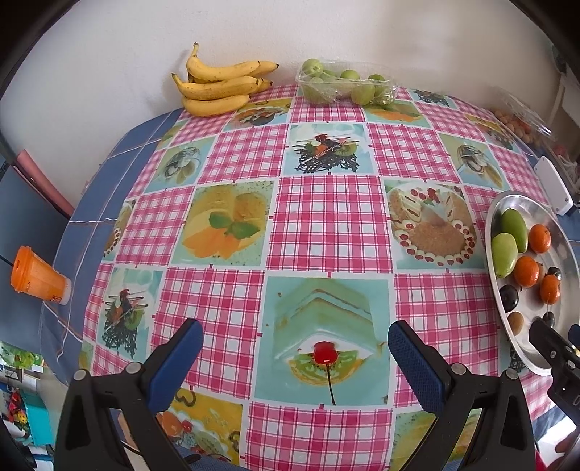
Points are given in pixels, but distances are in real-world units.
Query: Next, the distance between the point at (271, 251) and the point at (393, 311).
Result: 0.131 meters
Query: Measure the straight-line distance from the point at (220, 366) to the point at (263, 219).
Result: 0.159 meters
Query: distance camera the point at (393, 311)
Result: 0.180 meters
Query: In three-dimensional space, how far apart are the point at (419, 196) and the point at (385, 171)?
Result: 0.053 meters
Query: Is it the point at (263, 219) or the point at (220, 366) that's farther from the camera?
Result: the point at (263, 219)
